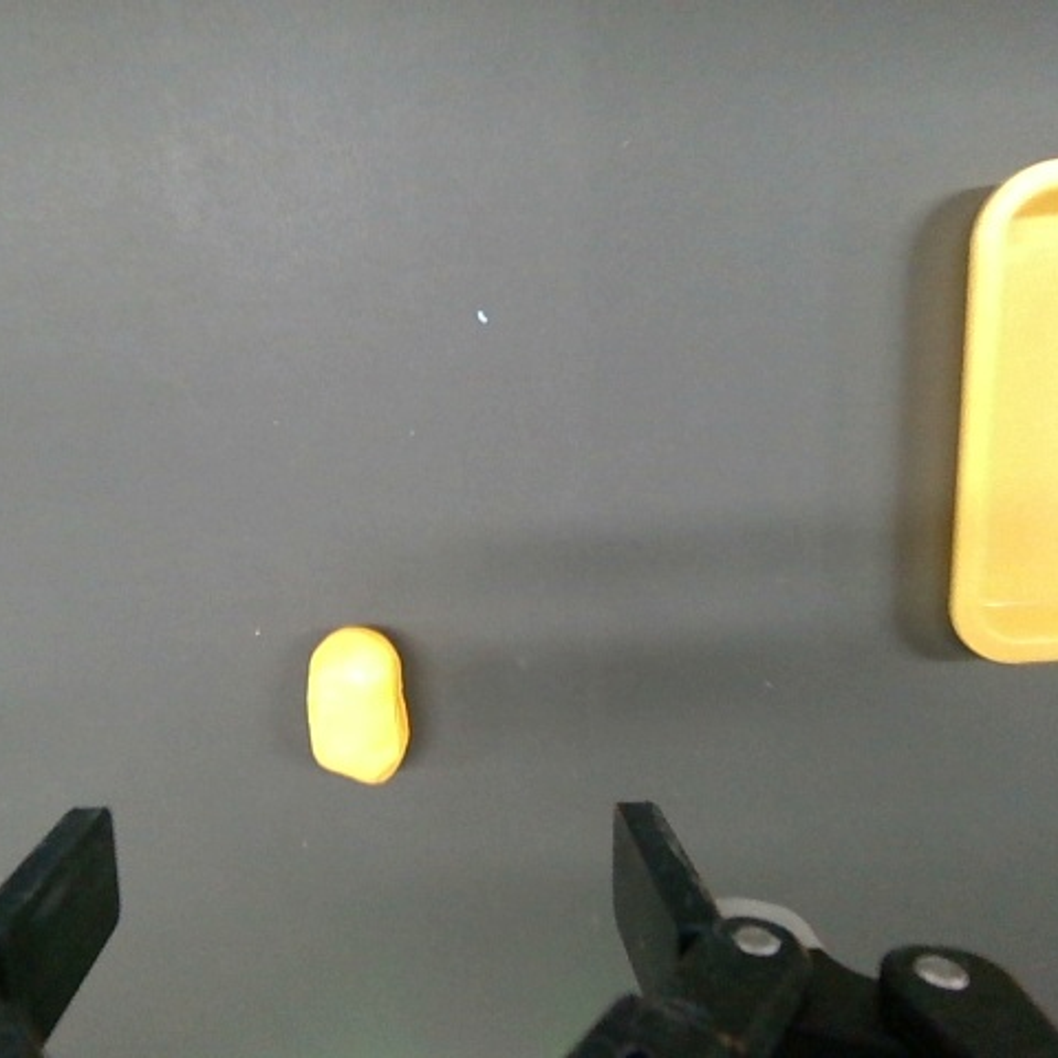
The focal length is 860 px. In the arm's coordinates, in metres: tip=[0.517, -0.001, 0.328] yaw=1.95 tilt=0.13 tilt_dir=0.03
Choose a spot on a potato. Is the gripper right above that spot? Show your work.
Potato: at (355, 706)
Spot straight below the gripper: (428, 526)
Offset right in the picture ≈ -0.041 m
Offset up in the picture ≈ -0.094 m
Picture right, in the arm's axes = (cos(yaw), sin(yaw)) = (cos(1.95), sin(1.95)) = (-0.370, 0.929)
Picture up, in the arm's axes = (-sin(yaw), cos(yaw)) = (-0.929, -0.370)
Move = offset right × picture right + offset up × picture up = -0.041 × (-0.370, 0.929) + (-0.094) × (-0.929, -0.370) = (0.102, -0.003) m
New position = tip + move = (0.517, -0.001) + (0.102, -0.003) = (0.619, -0.004) m
Distance to move = √(0.102² + (-0.003)²) = 0.102 m
Lined up (within 0.02 m)? 0.102 ≥ 0.02, so no
